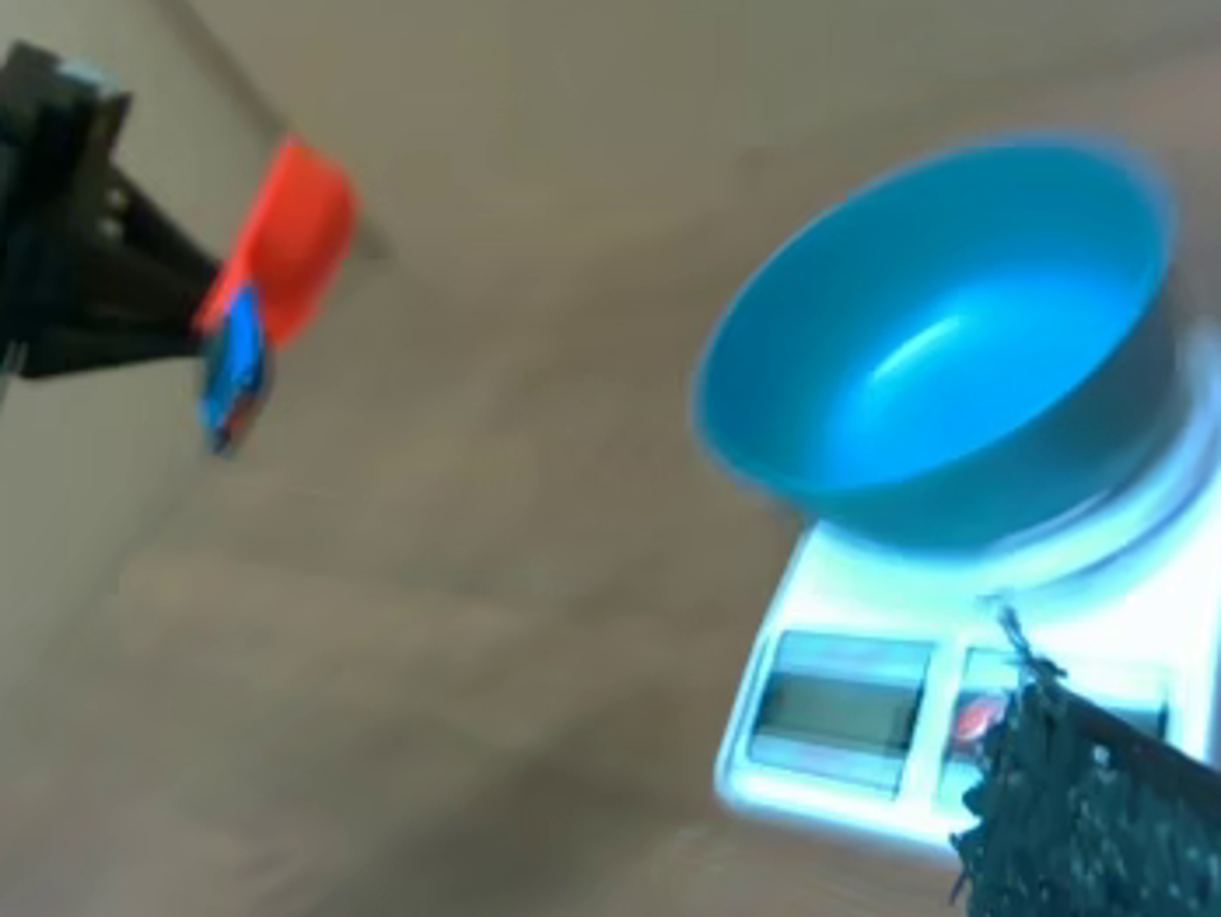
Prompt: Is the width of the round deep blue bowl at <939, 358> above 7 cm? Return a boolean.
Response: True

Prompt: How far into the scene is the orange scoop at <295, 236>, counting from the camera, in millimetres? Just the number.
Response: 316

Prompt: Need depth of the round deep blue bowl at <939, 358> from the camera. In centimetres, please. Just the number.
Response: 45.0

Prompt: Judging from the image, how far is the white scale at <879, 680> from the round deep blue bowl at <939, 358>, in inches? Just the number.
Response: 5.3

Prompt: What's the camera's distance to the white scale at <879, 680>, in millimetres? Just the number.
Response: 384

